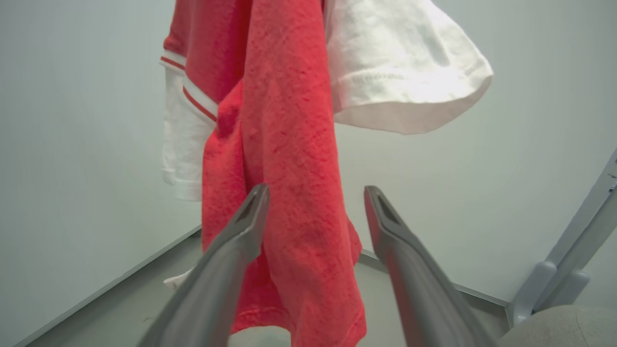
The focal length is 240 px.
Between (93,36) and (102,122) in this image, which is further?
(102,122)

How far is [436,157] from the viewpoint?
20.51 inches

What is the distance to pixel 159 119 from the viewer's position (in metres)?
0.523

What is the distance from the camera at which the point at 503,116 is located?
44.3 cm

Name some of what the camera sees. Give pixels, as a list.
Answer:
- red jersey [289,145]

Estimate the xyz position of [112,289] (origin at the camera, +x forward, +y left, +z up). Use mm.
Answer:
(578, 498, -297)

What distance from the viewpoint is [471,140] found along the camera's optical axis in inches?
18.92

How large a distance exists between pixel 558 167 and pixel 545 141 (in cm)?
5.8

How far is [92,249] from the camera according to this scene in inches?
18.29

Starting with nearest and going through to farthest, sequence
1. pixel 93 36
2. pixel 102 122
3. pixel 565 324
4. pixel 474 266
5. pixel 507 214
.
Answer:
pixel 565 324 < pixel 93 36 < pixel 102 122 < pixel 507 214 < pixel 474 266

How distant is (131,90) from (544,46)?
761 mm

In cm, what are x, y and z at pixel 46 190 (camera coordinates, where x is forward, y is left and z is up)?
(38.0, 44.8, -3.0)

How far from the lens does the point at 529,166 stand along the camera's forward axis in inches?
17.76

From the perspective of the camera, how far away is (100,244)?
0.477m

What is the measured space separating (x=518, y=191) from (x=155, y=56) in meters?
0.803

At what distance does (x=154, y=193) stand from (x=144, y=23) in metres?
0.362

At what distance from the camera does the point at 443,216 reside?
1.831 feet
